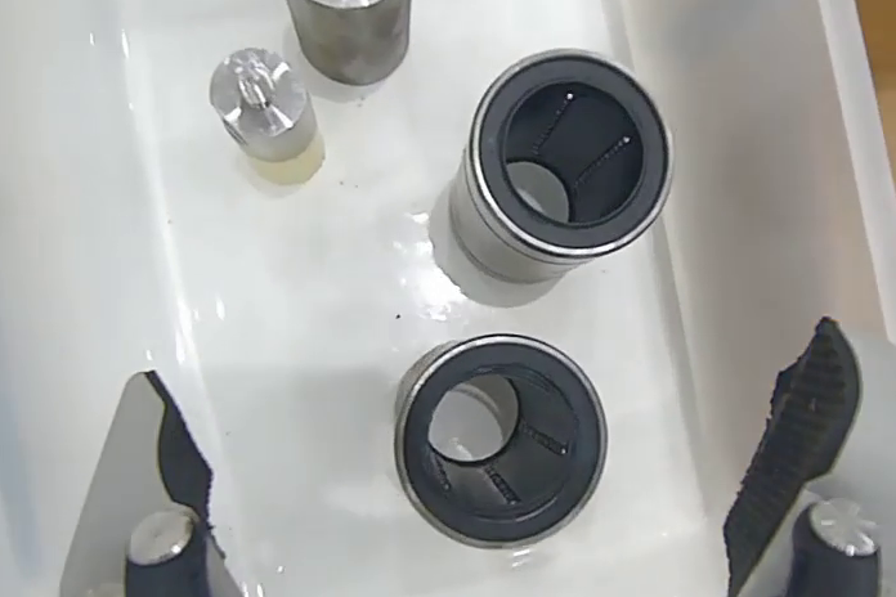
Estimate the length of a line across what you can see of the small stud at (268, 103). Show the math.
Real size: about 2.4 cm
Edge pixels: (225, 128), (302, 84)
Size in the image = sqrt((302 - 225)^2 + (128 - 84)^2) = 89 px
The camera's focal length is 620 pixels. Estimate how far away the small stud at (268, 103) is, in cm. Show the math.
Depth = focal length * real size / size in the image = 620 * 2.4 / 89 = 16.7 cm
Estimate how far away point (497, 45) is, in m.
0.221
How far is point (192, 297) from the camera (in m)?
0.206
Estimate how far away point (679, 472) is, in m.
0.229
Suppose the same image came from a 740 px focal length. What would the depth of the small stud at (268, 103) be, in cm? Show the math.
Depth = focal length * real size / size in the image = 740 * 2.4 / 89 = 20.0 cm
